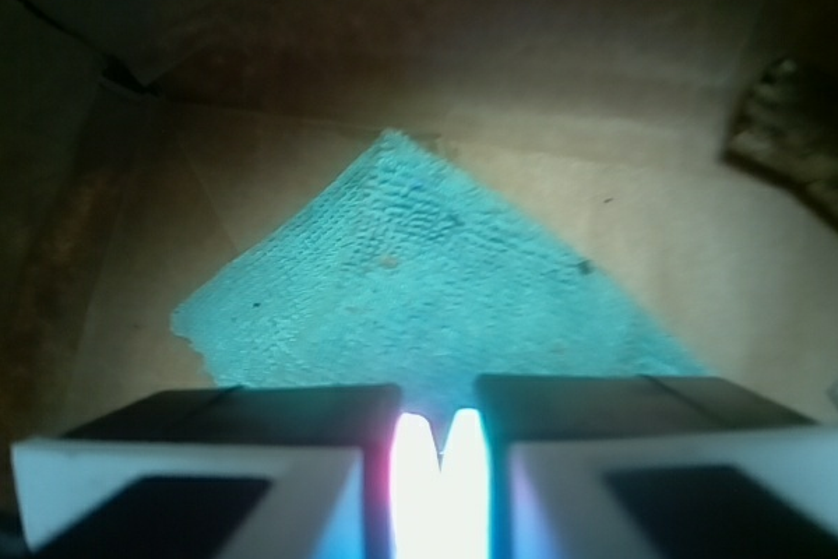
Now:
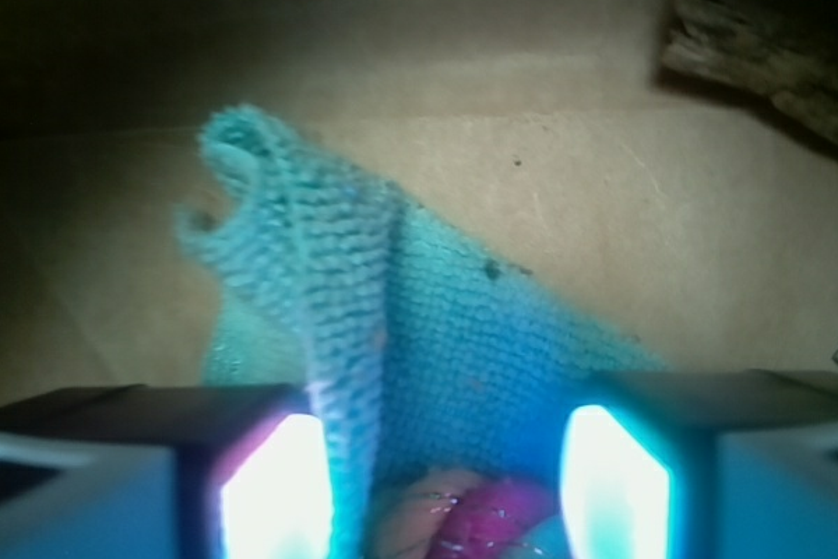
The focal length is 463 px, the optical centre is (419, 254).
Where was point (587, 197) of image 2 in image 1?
[657, 235]
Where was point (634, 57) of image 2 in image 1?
[709, 138]
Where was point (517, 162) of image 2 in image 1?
[607, 200]
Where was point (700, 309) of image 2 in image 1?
[731, 334]
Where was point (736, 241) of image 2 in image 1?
[766, 288]
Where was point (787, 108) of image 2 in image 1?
[817, 195]
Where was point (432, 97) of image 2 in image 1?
[550, 139]
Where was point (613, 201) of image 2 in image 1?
[677, 242]
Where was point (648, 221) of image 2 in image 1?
[701, 261]
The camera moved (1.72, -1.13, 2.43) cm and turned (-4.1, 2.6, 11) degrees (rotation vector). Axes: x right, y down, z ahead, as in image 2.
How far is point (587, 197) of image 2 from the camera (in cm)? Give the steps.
Same point in image 1: (657, 235)
Lens distortion: small
Without the rotation = (657, 235) rotated by (4.1, -2.6, -11) degrees = (622, 160)
Parallax in y = 160 − 197 = -37 px
Pixels from centre = 160 − 254 = -94 px
Depth = (focal length × move down − pixels from centre × move ahead) / parallax = (463 × (-1.13) − (-94) × 2.43) / (-37) = (-523.19 − (-228.42)) / (-37) = -294.77 / (-37) = 8.0 cm
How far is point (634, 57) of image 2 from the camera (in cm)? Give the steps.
Same point in image 1: (709, 138)
Lens distortion: too large to triangulate
Depth by eye ≈ 7.7 cm
